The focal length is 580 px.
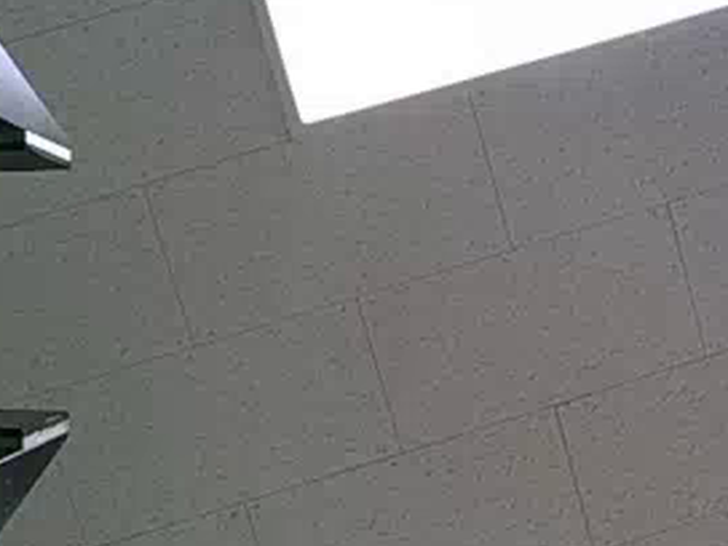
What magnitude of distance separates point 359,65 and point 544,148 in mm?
360

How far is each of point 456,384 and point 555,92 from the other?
0.550 meters

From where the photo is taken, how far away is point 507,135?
1057mm

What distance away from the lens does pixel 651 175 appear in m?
1.095

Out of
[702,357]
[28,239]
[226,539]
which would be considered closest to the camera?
[28,239]

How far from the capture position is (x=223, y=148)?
99.1 cm

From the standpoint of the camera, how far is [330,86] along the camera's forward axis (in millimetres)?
1016

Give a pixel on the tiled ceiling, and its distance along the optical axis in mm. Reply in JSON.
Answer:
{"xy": [550, 365], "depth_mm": 1082}

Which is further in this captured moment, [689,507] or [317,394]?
[689,507]

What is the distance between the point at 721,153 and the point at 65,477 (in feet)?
4.328

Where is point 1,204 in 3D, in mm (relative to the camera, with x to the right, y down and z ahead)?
(-625, -118, 942)

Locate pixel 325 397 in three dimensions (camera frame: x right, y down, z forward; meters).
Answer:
(-0.071, 0.223, 1.029)

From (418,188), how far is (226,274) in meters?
0.372

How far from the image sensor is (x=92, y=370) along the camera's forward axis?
971 millimetres

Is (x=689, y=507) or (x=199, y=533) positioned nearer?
(x=199, y=533)

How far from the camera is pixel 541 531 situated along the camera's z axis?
109.2 centimetres

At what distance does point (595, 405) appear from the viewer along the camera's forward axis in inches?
43.17

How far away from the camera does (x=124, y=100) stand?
0.966 metres
